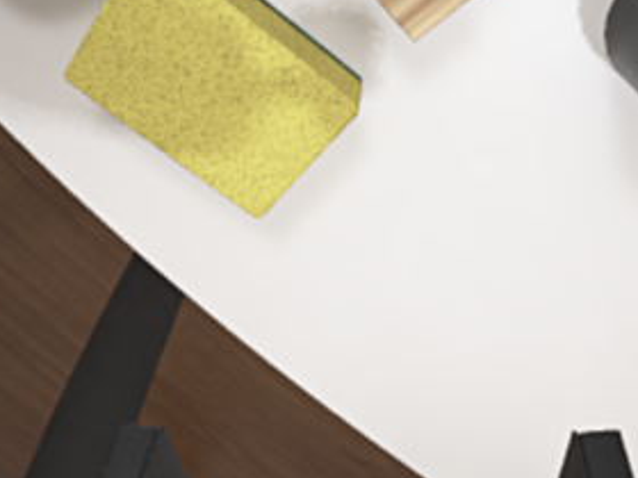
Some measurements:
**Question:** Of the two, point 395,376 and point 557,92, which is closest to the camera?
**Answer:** point 557,92

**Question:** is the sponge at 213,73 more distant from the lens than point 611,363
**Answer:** no

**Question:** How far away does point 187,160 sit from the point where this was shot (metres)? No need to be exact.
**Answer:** 0.27 metres

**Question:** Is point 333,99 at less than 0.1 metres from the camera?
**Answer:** no

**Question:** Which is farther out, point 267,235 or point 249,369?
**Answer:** point 249,369

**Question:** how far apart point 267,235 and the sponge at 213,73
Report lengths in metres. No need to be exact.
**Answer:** 0.11 metres

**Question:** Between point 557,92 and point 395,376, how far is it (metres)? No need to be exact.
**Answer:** 0.21 metres

